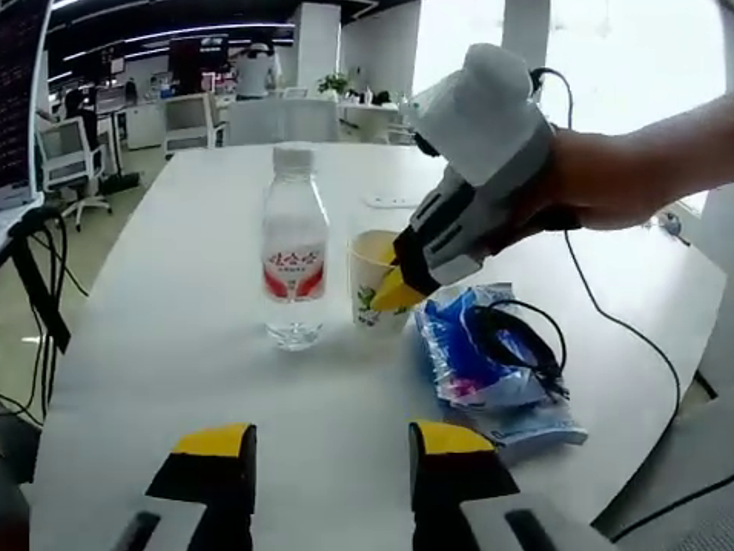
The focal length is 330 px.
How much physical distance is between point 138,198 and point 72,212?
701 millimetres

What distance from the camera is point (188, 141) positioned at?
217.3 centimetres

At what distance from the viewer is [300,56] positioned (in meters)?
4.581

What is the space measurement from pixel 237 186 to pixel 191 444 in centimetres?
63.8

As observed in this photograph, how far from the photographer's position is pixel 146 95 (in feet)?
13.225

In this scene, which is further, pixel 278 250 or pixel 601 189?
pixel 278 250

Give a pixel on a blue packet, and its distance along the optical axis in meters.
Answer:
[486, 364], 0.250 meters

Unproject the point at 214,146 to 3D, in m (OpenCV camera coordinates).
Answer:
(-1.208, -1.058, 2.260)

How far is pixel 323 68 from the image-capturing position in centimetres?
487.5

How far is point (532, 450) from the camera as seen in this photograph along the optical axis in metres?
0.216

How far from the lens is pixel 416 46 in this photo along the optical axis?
3.855m

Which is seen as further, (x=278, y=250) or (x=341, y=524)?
(x=278, y=250)

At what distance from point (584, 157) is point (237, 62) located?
2862 mm

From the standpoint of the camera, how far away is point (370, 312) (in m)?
0.274

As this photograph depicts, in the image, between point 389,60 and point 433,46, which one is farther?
point 389,60

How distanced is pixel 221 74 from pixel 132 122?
2.545 m

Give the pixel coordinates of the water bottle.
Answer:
(295,246)

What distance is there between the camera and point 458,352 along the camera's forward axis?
276 mm

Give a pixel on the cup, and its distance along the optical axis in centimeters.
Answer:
(369, 280), 25.7 centimeters

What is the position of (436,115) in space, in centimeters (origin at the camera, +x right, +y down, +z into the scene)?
(3.9, -8.6, 15.7)
